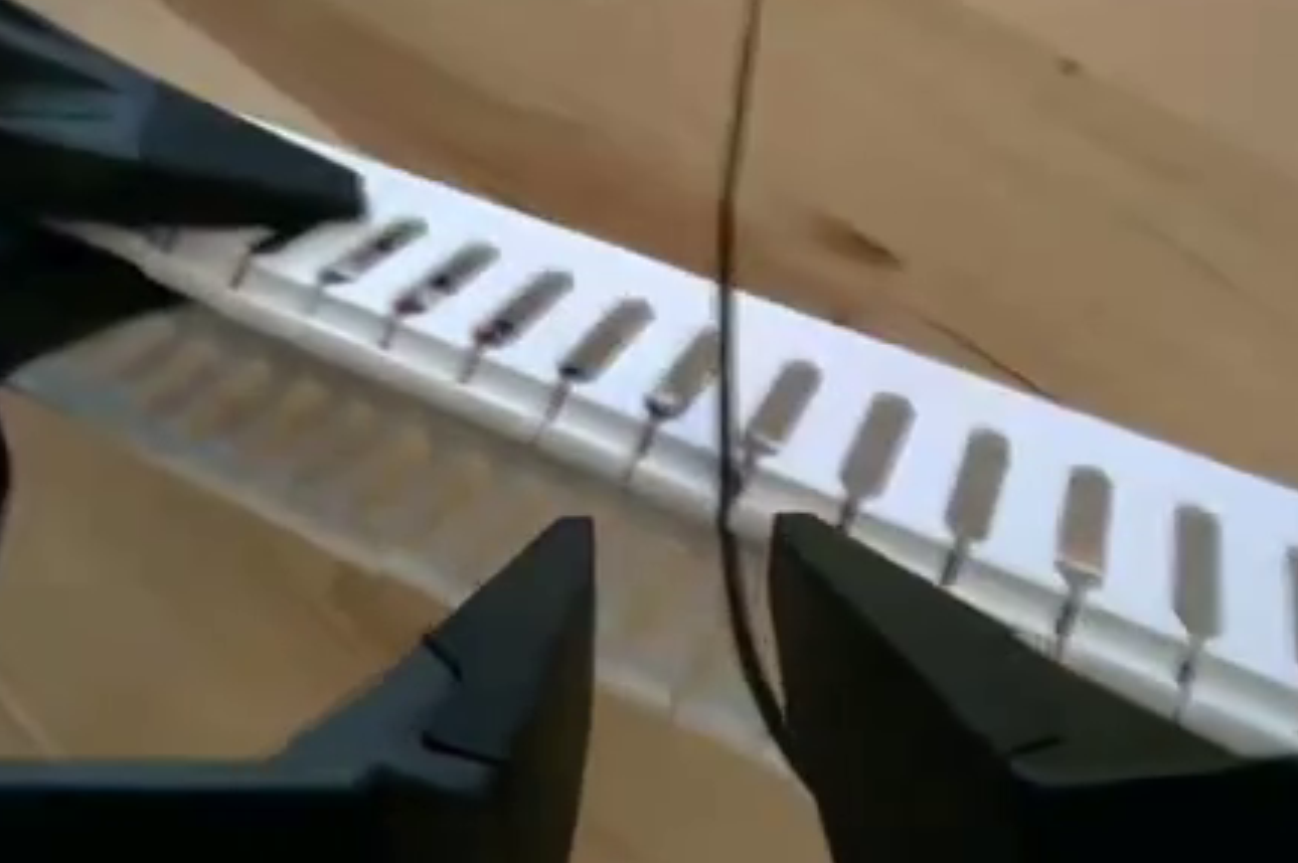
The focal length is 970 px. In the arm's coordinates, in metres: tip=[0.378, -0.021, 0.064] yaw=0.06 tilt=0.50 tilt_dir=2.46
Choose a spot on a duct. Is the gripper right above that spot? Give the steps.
Duct: at (928, 493)
Spot straight below the gripper: (845, 479)
Error right in the picture ≈ 0.019 m
Error up in the picture ≈ 0.005 m
Picture right, in the arm's axes = (cos(yaw), sin(yaw)) = (cos(0.06), sin(0.06)) = (0.998, 0.060)
Picture up, in the arm's axes = (-sin(yaw), cos(yaw)) = (-0.060, 0.998)
Move = error right × picture right + error up × picture up = 0.019 × (0.998, 0.060) + 0.005 × (-0.060, 0.998) = (0.019, 0.006) m
New position = tip + move = (0.378, -0.021) + (0.019, 0.006) = (0.397, -0.015) m
Length of the move = √(0.019² + 0.006²) = 0.01992 m
Lined up (within 0.02 m)? 0.01992 < 0.02, so yes
